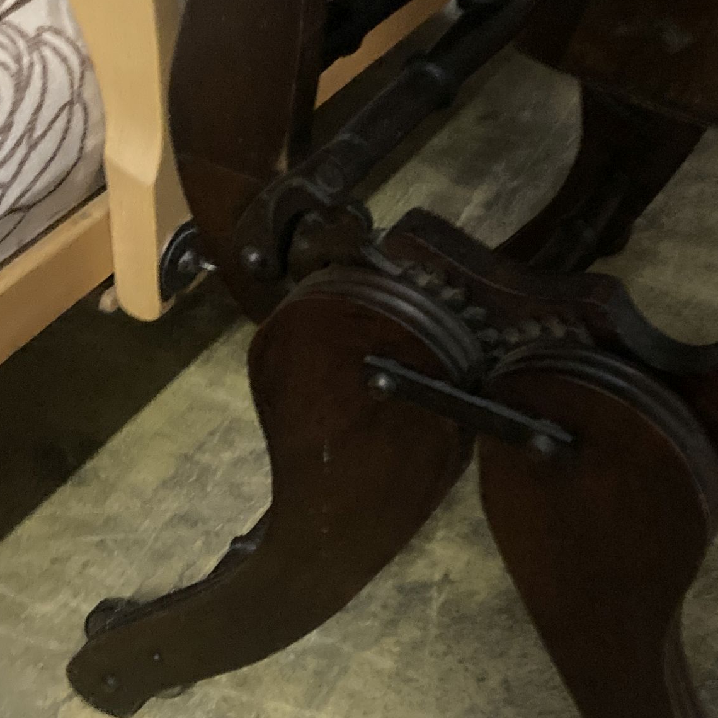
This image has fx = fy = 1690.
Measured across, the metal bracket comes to 14 mm.
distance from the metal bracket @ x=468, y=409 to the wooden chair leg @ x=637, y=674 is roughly 154 mm
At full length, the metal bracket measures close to 88 mm.
